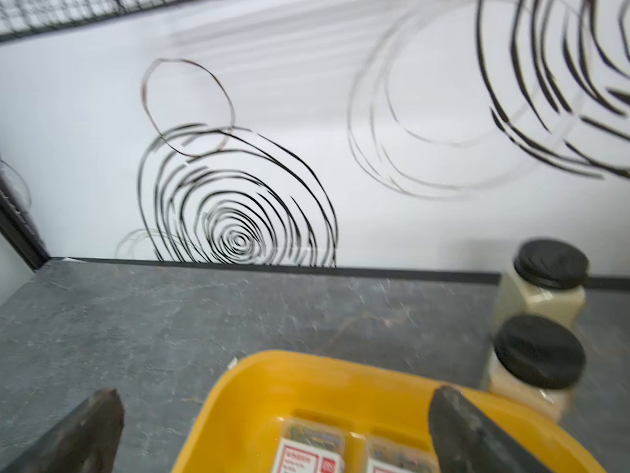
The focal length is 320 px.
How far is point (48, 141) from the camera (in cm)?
48.9
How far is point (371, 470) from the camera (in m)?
0.22
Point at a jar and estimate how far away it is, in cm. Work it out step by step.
Location: (536, 359)
Endpoints: (518, 401), (555, 322)
Size in pixels = sqrt((555 - 518)**2 + (401 - 322)**2) = 87 px
Actual size ~ 5.1 cm
Distance = focal length * actual size / size in pixels = 320 * 5.1 / 87 = 18.8 cm
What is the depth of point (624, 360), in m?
0.27
